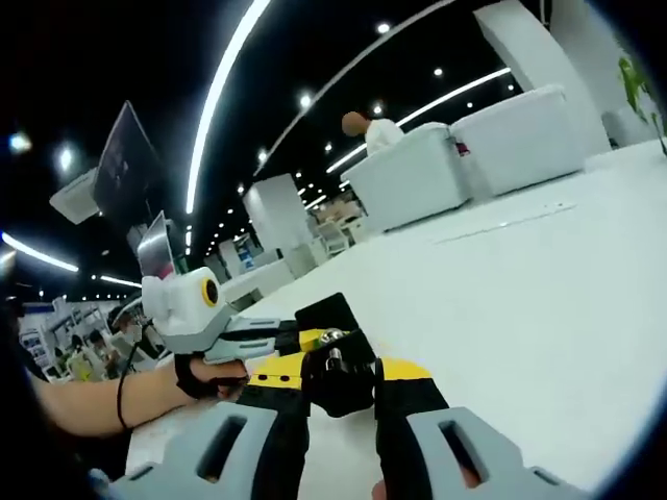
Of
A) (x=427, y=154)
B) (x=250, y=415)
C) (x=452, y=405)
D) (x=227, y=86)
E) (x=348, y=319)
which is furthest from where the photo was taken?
(x=227, y=86)

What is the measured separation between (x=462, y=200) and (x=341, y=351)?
0.66 metres

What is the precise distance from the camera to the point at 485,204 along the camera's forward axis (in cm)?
52.7

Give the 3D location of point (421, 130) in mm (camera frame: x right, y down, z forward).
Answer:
(232, -363, 564)

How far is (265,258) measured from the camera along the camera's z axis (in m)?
3.27

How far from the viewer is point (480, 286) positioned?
19.1 centimetres

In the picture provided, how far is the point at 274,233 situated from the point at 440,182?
4.07 m

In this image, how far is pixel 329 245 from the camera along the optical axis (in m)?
3.57

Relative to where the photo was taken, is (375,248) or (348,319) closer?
(348,319)

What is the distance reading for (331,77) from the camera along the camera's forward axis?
2.40 m

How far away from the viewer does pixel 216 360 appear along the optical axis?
0.476 ft

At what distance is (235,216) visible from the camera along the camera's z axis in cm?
470.9

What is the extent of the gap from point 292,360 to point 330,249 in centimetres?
352.0

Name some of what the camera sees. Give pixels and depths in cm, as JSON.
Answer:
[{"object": "knob", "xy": [340, 380], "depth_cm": 9.3}]

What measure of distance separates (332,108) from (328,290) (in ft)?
12.77

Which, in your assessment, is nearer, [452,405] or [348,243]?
[452,405]

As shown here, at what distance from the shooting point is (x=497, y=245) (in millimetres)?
255

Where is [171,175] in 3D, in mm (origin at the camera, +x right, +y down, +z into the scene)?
(-2702, -1184, 2510)
